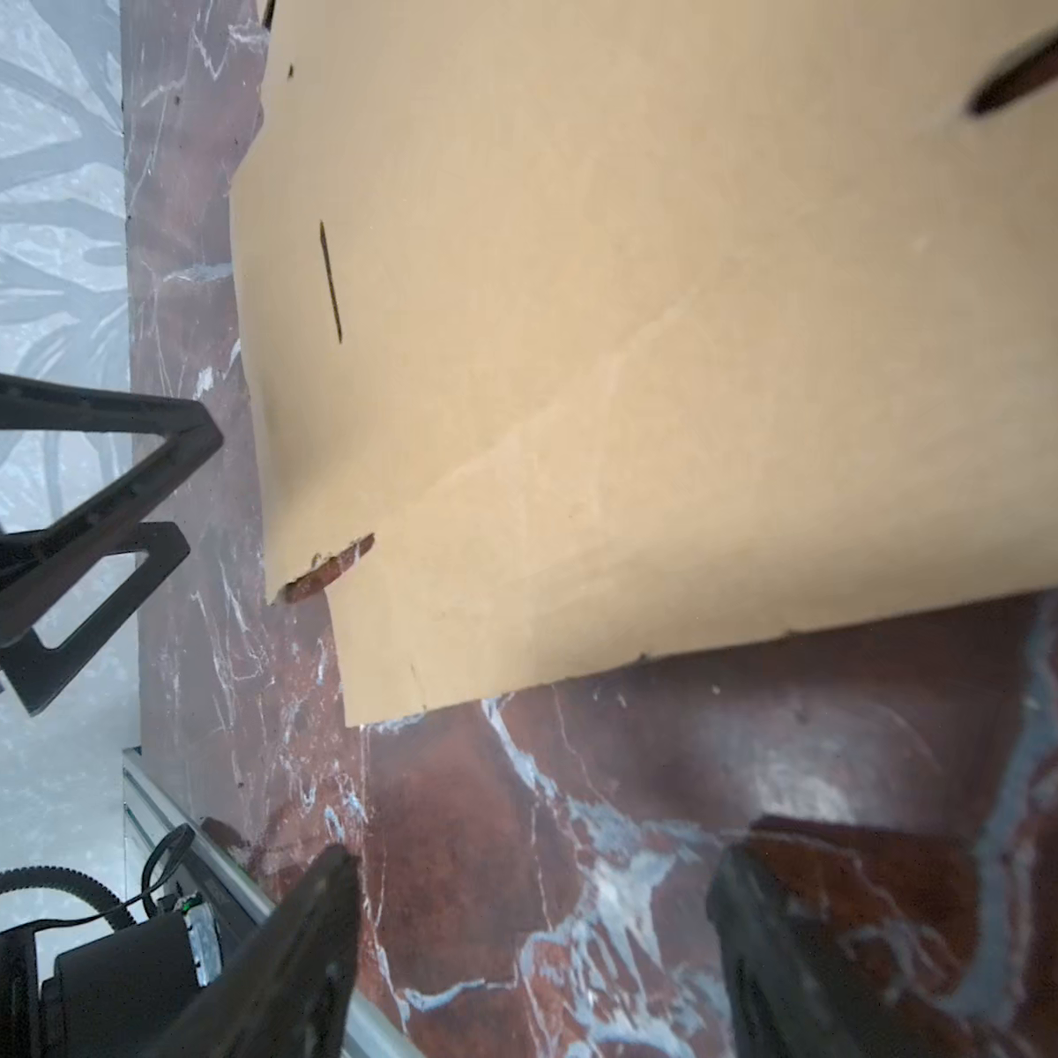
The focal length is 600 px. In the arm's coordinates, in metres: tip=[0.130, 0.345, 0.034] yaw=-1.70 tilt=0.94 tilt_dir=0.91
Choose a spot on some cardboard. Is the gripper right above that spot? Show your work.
Cardboard: pixel (783, 350)
Spot straight below the gripper: (635, 822)
Gap right in the picture ~ 0.027 m
Gap up in the picture ~ 0.076 m
Picture right, in the arm's axes = (cos(yaw), sin(yaw)) = (cos(-1.70), sin(-1.70)) = (-0.129, -0.992)
Picture up, in the arm's axes = (-sin(yaw), cos(yaw)) = (0.992, -0.129)
Move = gap right * picture right + gap up * picture up = 0.027 * (-0.129, -0.992) + 0.076 * (0.992, -0.129) = (0.072, -0.037) m
Target = tip + move = (0.130, 0.345) + (0.072, -0.037) = (0.202, 0.308) m
Length of the move = sqrt(0.072**2 + (-0.037)**2) = 0.081 m
Lined up (within 0.02 m)? 0.081 >= 0.02, so no
